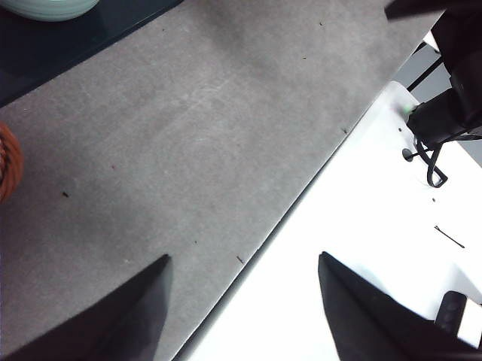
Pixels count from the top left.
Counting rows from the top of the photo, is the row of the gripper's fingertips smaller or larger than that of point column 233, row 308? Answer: smaller
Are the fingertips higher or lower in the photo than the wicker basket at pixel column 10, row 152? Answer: lower
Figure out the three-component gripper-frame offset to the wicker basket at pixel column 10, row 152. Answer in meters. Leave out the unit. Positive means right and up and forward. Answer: -0.147, +0.013, +0.101
